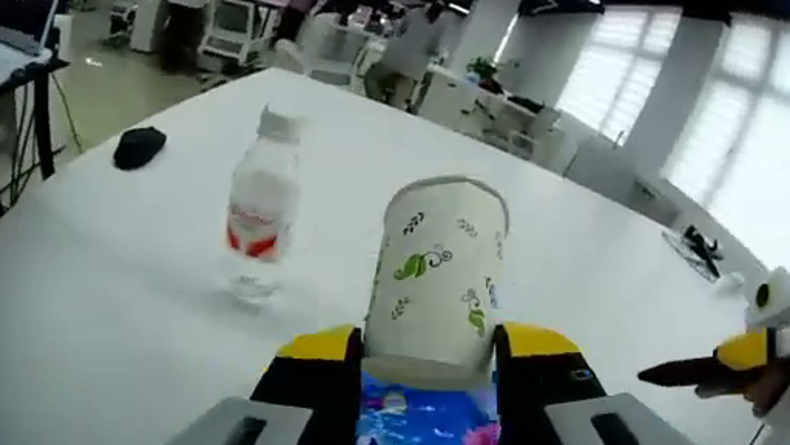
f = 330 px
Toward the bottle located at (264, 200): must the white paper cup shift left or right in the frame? left
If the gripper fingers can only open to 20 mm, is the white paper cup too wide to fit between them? yep
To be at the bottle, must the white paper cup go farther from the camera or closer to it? farther
